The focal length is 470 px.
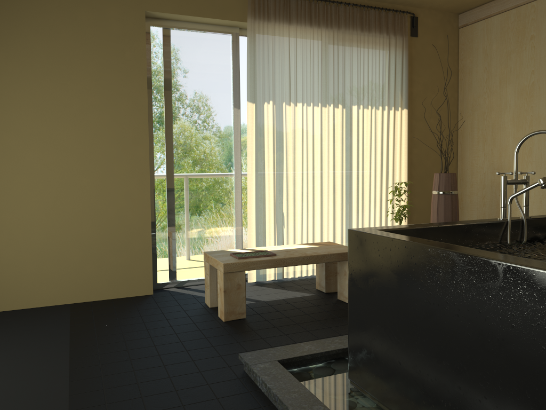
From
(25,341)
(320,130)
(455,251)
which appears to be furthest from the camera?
(320,130)

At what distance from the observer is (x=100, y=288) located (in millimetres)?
3778

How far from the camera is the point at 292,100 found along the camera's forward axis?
14.2ft

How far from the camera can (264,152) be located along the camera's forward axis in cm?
422

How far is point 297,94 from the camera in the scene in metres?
4.33

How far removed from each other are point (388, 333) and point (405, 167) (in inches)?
125

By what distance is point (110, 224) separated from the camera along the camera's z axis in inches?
149

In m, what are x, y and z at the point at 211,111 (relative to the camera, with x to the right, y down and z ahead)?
(-0.55, -0.77, 4.24)

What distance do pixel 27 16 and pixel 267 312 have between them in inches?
110

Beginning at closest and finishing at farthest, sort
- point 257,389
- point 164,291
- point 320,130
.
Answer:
1. point 257,389
2. point 164,291
3. point 320,130

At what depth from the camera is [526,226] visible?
2461mm

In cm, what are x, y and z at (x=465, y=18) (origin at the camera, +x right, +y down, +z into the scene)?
(203, -188, 497)

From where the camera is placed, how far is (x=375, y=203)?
4715 millimetres

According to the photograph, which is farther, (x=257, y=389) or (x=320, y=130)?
(x=320, y=130)

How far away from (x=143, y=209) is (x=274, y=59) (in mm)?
1741

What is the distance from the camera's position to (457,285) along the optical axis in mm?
1553

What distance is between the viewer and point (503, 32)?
4557 millimetres

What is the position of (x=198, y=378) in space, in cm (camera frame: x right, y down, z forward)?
(-37, 89, 233)

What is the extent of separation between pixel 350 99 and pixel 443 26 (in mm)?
1434

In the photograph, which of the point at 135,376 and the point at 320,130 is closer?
the point at 135,376

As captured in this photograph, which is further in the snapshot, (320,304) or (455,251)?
(320,304)

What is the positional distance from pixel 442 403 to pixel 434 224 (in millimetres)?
895

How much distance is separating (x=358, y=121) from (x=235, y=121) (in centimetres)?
120
